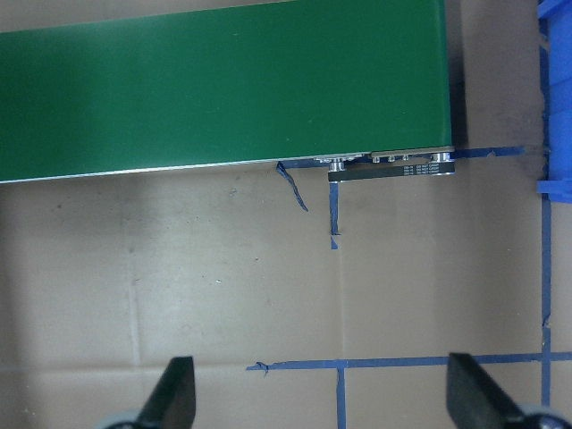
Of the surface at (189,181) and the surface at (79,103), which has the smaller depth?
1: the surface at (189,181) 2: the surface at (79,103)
2
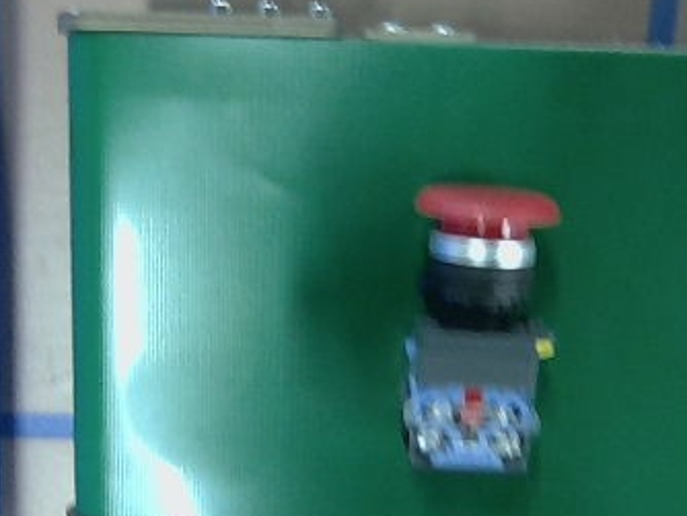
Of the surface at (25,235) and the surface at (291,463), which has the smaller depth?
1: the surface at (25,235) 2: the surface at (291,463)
2
